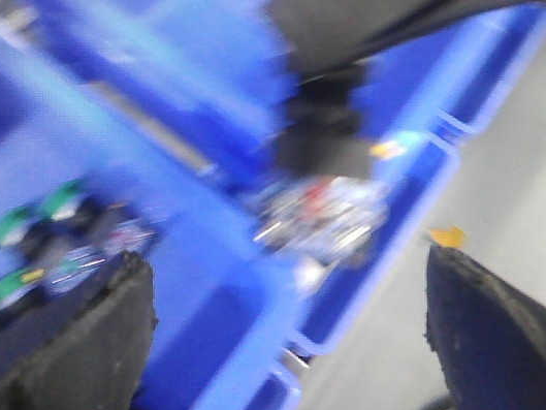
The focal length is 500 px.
What's the depth of the spot at <271, 321> in this frame?
=> Approx. 23.5 cm.
Out of the spot at <507, 372> and the spot at <480, 250>, which one is the farther away?
=> The spot at <480, 250>.
Is the spot at <438, 69> in excess of 53 cm from the lens? True or false?
=> False.
Quick one: the spot at <402, 162> or the spot at <487, 305>, which is farther out from the camera?
=> The spot at <402, 162>.
what is distance between the spot at <480, 250> and the spot at <487, 305>
=> Approx. 131.2 cm.
Need depth of the spot at <36, 376> from the camera.
=> Approx. 6.8 cm.
